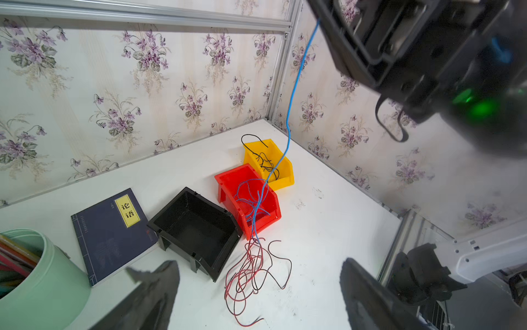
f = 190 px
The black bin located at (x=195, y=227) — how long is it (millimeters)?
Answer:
around 184 millimetres
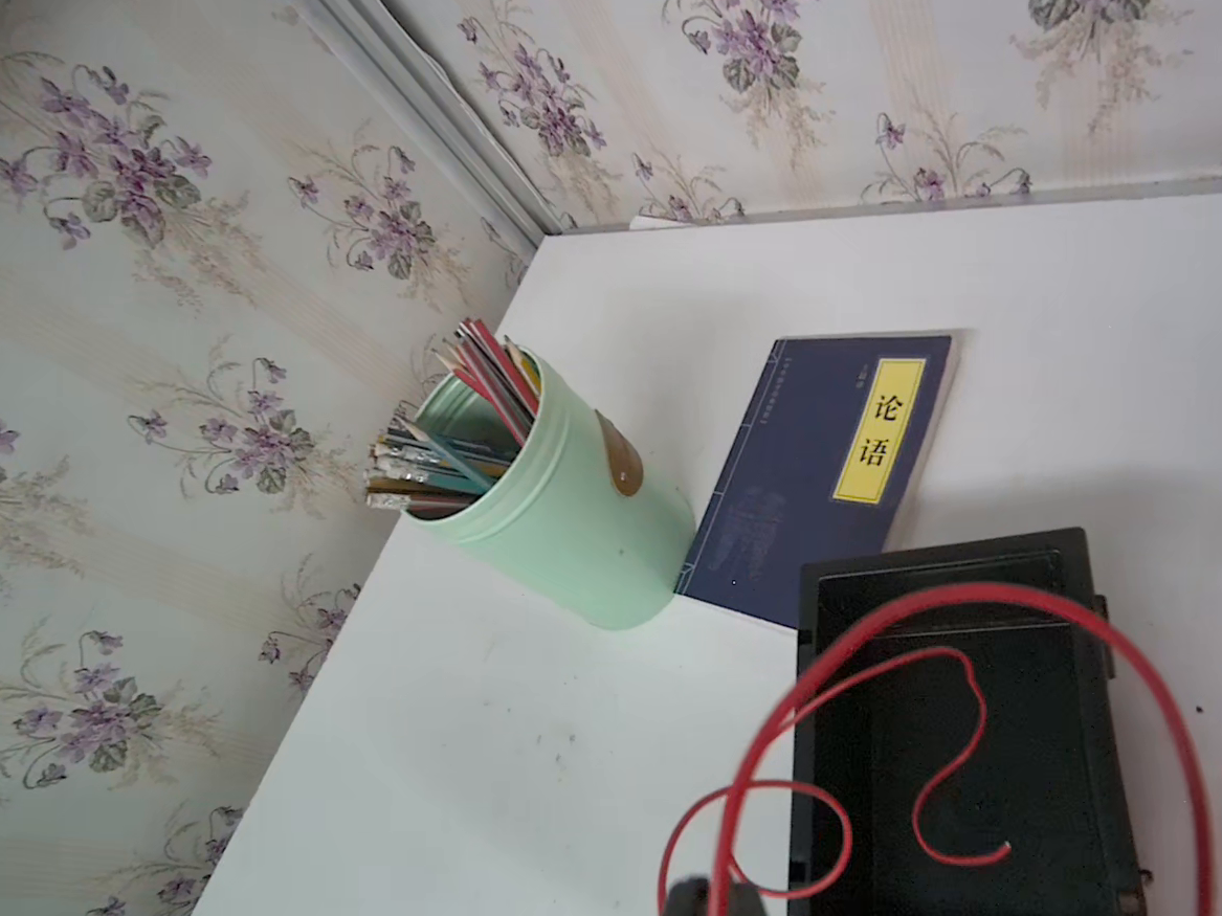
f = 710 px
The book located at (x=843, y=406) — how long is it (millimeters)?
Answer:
around 184 millimetres
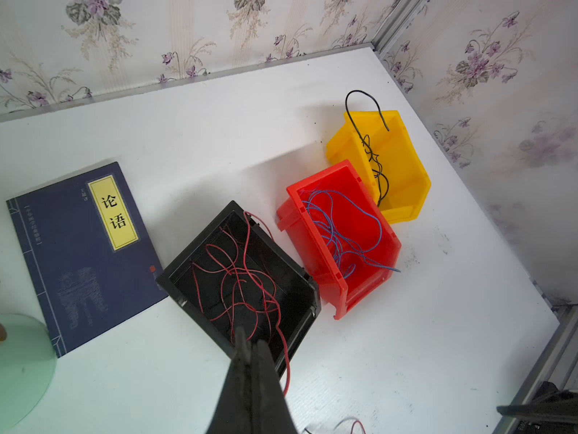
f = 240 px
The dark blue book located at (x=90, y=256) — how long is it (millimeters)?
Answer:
around 182 millimetres
